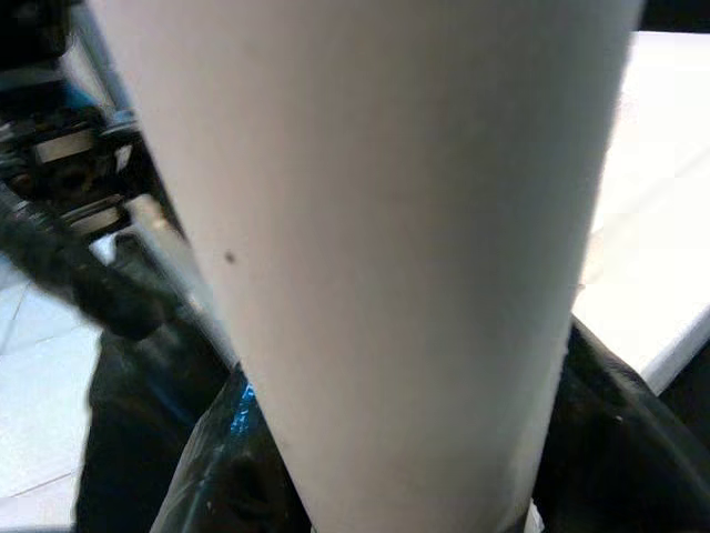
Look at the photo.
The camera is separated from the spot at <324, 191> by 46mm.
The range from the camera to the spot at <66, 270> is 116mm.
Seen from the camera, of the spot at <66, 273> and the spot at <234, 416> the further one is the spot at <66, 273>.
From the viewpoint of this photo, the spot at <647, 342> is 211mm away.
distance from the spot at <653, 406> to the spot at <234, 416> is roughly 57mm
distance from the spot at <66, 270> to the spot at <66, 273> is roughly 1mm
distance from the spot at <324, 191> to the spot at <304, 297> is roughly 13mm
